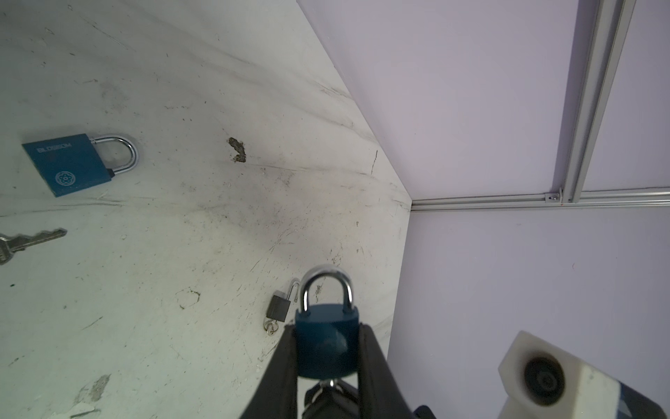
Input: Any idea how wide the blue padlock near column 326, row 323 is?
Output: 2.4 cm
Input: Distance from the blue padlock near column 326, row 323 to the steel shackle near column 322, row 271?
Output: 1.7 cm
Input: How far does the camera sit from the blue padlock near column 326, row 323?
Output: 8.6 cm
